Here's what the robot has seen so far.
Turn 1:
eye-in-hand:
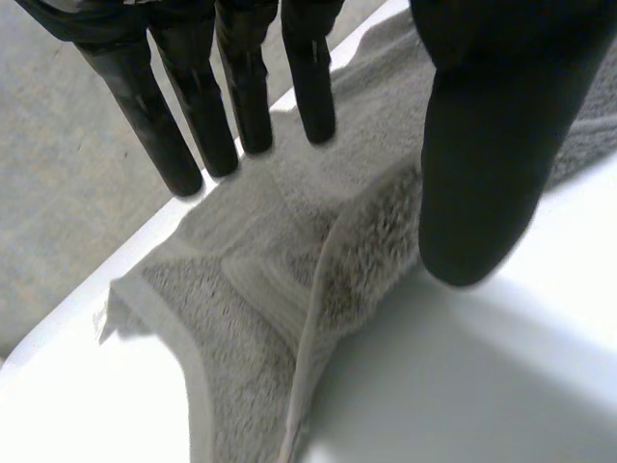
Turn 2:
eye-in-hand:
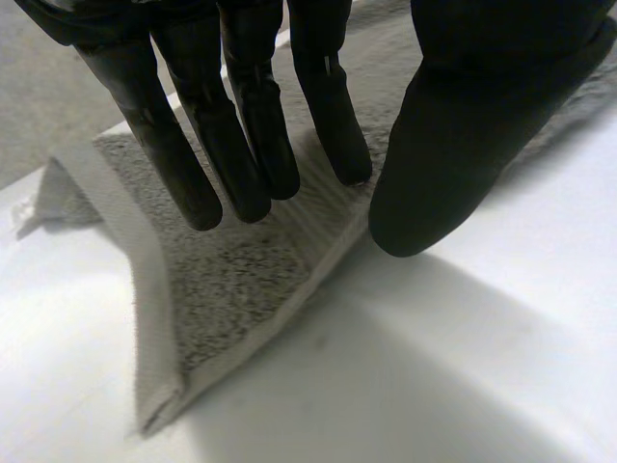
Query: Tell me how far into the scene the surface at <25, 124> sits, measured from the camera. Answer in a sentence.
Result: The surface at <25, 124> sits about 525 millimeters away.
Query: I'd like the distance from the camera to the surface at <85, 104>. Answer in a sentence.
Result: The surface at <85, 104> sits about 556 millimeters away.
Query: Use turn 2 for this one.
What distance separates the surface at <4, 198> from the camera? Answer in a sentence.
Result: It's 499 millimeters away.
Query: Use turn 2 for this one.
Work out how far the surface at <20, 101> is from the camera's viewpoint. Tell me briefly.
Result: 514 millimeters or so.
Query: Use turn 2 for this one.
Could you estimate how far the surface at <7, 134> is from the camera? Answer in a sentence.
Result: The depth is 518 millimeters.
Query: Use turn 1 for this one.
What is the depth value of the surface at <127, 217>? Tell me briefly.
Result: 631 millimeters or so.
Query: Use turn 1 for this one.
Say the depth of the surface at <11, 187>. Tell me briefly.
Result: 550 millimeters, roughly.
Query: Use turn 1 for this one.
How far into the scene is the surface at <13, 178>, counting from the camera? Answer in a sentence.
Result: The camera is 550 millimeters from the surface at <13, 178>.
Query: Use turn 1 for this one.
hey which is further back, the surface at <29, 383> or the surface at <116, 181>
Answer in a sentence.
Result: The surface at <116, 181> is more distant.
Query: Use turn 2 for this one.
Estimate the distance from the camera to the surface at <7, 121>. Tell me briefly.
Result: Maybe 513 millimeters.
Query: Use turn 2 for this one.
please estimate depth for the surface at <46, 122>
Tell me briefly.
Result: 537 millimeters, roughly.
